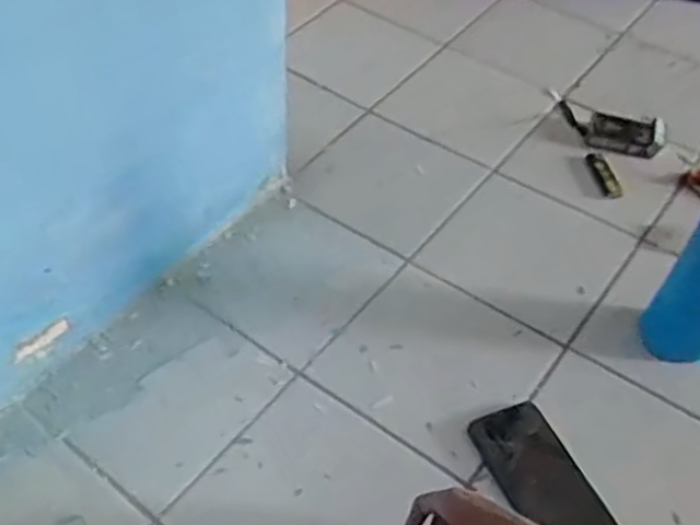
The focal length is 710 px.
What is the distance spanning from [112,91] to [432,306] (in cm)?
39.3

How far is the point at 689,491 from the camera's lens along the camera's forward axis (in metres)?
0.645

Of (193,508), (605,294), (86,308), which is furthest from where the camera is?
(605,294)

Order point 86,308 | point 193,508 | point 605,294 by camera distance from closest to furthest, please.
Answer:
point 193,508, point 86,308, point 605,294

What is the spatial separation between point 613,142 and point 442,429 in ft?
1.714

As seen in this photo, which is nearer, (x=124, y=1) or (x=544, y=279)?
(x=124, y=1)

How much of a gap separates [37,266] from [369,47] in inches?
29.64

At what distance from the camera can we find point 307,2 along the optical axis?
4.082 ft

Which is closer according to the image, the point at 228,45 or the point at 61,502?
the point at 61,502

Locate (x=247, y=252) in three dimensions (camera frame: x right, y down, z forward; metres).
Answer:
(-0.124, -0.011, 0.849)

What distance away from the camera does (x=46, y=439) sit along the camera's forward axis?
66.8 centimetres

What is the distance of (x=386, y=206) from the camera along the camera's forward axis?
939 mm

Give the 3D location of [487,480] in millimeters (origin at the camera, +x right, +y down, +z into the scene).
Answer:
(125, 202, 649)

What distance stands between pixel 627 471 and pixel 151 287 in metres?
0.520

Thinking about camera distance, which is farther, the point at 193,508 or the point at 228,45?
the point at 228,45

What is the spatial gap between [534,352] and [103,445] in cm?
44.0

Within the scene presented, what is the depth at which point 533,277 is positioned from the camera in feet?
2.823

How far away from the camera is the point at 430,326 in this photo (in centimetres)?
76.1

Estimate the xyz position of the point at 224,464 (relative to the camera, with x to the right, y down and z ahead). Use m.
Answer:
(-0.118, 0.190, 0.652)

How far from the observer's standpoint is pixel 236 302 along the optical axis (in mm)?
790

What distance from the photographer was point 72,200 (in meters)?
0.659

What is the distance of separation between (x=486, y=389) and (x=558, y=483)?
0.113 m

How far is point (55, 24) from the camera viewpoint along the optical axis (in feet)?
1.991
